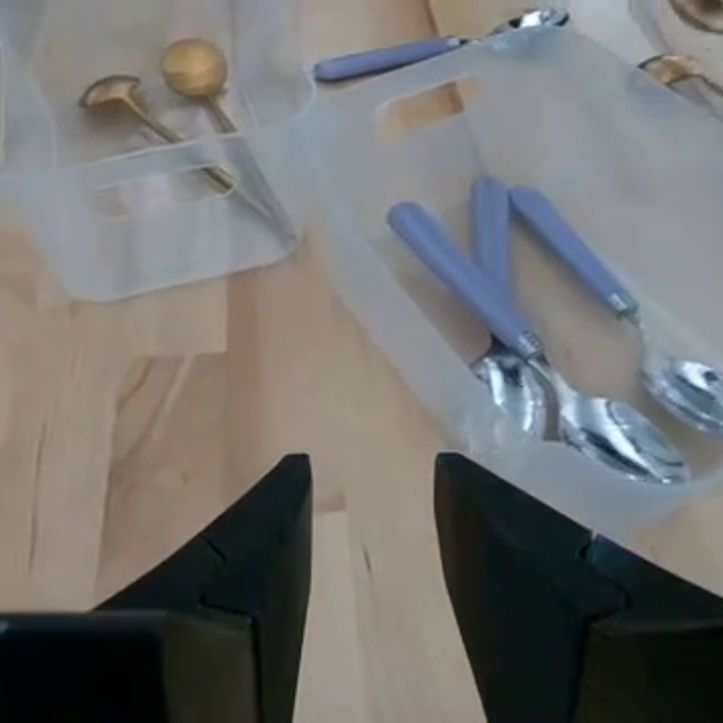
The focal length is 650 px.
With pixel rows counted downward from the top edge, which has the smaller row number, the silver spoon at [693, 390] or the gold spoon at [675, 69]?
the gold spoon
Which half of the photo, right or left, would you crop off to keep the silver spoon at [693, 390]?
left
